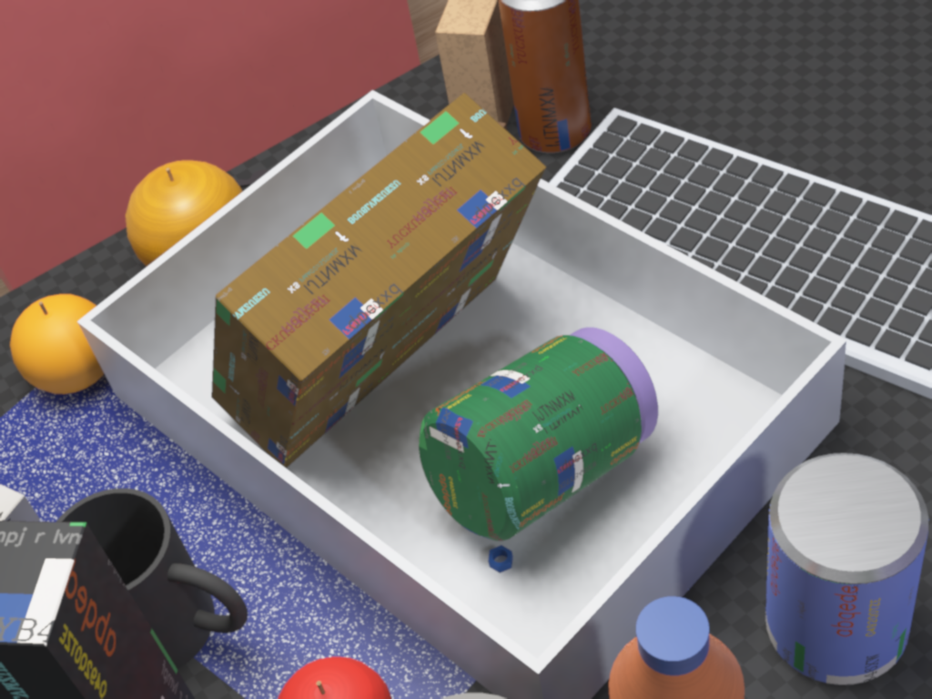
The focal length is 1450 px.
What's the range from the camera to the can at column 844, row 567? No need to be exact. 67cm
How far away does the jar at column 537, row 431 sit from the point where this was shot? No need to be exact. 77cm
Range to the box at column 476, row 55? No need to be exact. 100cm
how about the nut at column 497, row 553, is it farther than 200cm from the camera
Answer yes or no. no
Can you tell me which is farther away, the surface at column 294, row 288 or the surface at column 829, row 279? the surface at column 829, row 279
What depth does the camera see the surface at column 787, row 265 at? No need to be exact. 92cm
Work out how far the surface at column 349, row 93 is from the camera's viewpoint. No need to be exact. 218cm
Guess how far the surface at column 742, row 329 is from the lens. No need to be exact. 86cm
